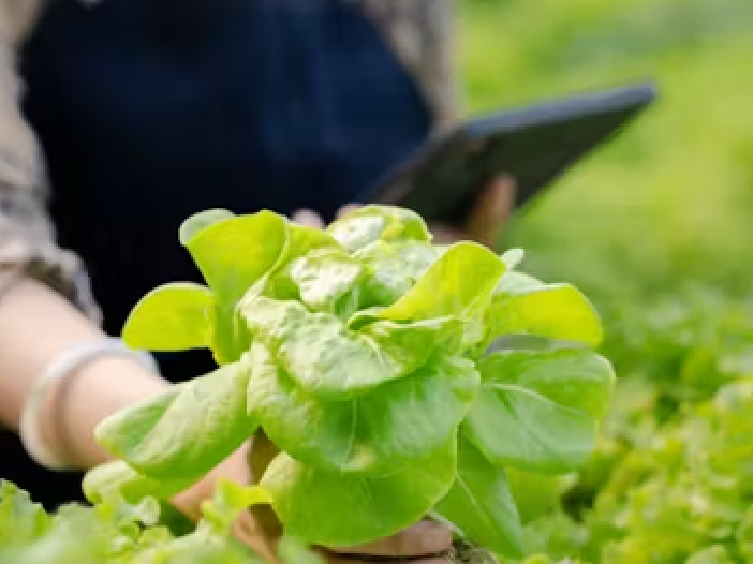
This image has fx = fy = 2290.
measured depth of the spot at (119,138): 1.501m
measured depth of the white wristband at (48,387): 1.151m
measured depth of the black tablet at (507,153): 1.400m
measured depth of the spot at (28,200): 1.292m
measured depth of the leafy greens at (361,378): 0.893m
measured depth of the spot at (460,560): 1.001m
